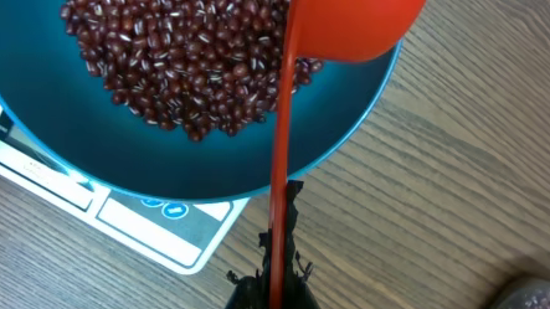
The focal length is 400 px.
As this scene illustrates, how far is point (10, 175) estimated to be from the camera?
0.242 metres

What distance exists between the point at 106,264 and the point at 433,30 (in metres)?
0.265

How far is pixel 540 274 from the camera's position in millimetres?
291

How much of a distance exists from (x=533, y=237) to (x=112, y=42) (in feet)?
0.991

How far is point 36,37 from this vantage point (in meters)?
0.175

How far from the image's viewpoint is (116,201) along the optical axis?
24.6 cm

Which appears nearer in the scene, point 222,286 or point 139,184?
point 139,184

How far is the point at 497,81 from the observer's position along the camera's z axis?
266mm

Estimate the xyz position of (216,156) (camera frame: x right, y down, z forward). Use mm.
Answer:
(-29, 1, 203)

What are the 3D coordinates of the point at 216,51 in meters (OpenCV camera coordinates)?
(-0.028, -0.050, 0.194)

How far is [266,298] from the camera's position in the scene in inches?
3.18

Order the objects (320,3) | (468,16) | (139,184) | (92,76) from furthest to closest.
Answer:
(468,16) > (92,76) > (139,184) > (320,3)

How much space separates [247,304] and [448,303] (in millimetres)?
264

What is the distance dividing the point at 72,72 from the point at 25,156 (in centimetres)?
8.3

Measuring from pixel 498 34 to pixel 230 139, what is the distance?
0.629 feet

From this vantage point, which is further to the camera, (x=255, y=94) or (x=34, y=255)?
(x=34, y=255)

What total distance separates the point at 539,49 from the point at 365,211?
16.0cm

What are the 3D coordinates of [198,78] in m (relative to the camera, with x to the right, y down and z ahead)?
(-0.038, -0.037, 0.199)

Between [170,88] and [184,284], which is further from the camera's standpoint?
[184,284]

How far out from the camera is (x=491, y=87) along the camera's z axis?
266 mm

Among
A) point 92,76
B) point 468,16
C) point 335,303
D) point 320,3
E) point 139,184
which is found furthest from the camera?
point 335,303

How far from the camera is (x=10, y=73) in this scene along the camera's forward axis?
0.515ft

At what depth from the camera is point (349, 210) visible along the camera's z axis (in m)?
0.274
